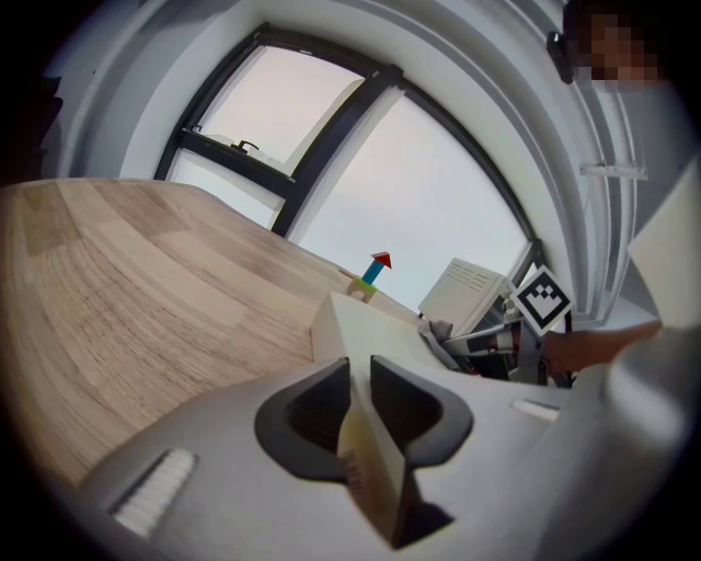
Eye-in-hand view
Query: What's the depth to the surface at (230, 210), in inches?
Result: Approx. 16.4 inches.
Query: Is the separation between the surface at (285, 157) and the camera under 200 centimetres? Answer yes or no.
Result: Yes.
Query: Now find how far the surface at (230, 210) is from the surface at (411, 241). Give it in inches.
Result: Approx. 33.6 inches.
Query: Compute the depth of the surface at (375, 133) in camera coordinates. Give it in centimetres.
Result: Approx. 69.9 centimetres.
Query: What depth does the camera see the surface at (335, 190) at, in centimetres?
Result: Approx. 78.3 centimetres.
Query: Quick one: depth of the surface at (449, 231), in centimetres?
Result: Approx. 90.3 centimetres.
